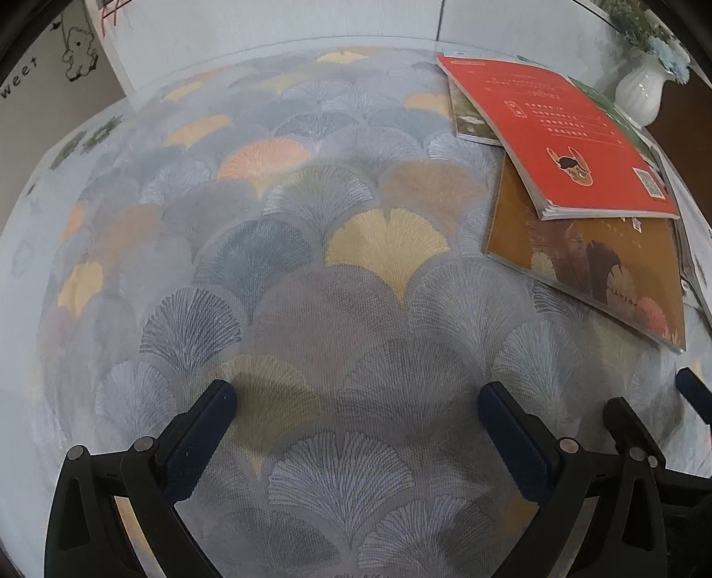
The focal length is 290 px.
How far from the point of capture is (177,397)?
105 millimetres

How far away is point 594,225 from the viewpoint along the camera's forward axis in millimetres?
129

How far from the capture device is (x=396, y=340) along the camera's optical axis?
119 millimetres

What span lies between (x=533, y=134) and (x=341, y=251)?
0.156 metres

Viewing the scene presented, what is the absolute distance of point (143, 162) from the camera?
0.174 metres

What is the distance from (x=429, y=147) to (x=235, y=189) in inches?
4.89

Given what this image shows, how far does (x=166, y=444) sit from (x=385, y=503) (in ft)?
0.277

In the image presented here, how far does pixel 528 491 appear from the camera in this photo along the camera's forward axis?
60 mm

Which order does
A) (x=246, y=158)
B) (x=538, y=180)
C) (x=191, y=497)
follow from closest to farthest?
(x=191, y=497) → (x=538, y=180) → (x=246, y=158)

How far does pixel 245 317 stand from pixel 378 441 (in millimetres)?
78

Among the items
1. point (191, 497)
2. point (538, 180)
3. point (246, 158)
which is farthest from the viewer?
point (246, 158)

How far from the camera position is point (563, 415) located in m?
0.103

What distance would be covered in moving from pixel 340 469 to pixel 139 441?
7.6 centimetres

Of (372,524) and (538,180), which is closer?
(372,524)

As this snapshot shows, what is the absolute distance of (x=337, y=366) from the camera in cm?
11.4

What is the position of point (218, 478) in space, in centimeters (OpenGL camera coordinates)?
(-5.9, -8.0, -9.3)

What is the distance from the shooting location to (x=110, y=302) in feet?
0.403

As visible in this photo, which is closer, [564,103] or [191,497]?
[191,497]

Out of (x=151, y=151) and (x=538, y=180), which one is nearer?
(x=538, y=180)

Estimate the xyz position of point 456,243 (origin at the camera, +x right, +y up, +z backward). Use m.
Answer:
(0.051, 0.023, -0.138)

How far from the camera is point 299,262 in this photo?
133mm

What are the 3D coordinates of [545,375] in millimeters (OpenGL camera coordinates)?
(90, -40, -111)

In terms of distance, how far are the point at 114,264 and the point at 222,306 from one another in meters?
0.094
